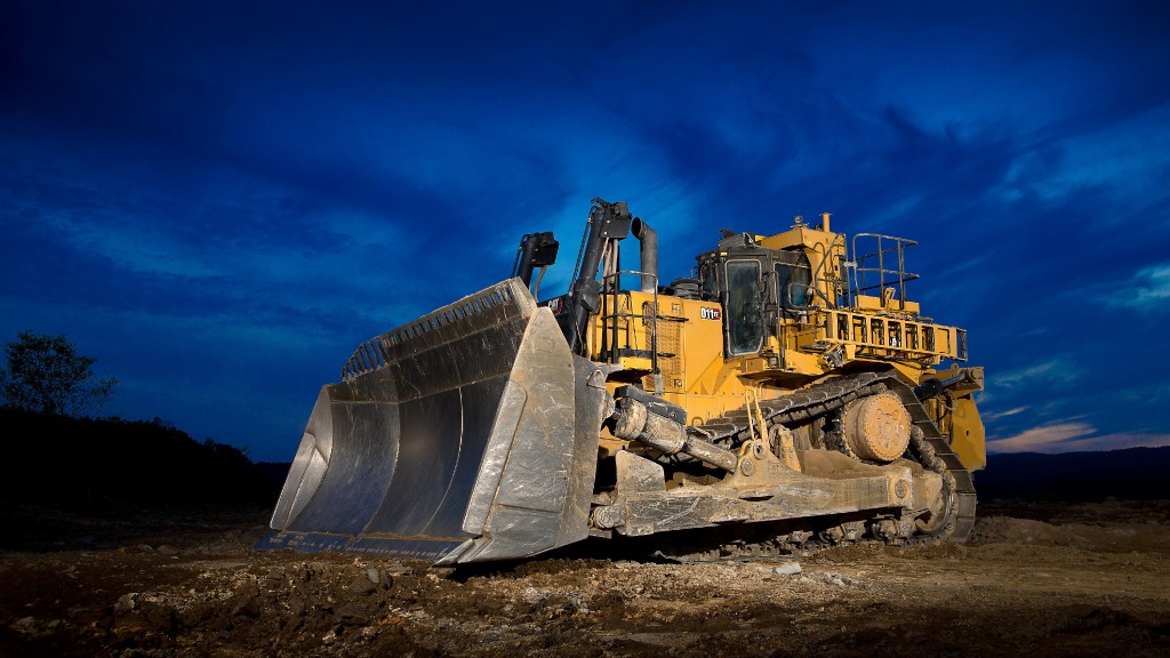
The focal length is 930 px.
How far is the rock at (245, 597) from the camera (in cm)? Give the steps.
Edges: (248, 580), (248, 619)
True size ≈ 24.7 cm
Apparent size = 619 - 580 = 39 px
Distance from the camera = focal length · true size / apparent size = 930 · 24.7 / 39 = 589.0 cm
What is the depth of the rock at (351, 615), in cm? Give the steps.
Edges: (333, 614), (368, 614)
True size ≈ 21.4 cm
Apparent size = 368 - 333 = 35 px
Distance from the camera = focal length · true size / apparent size = 930 · 21.4 / 35 = 568.6 cm
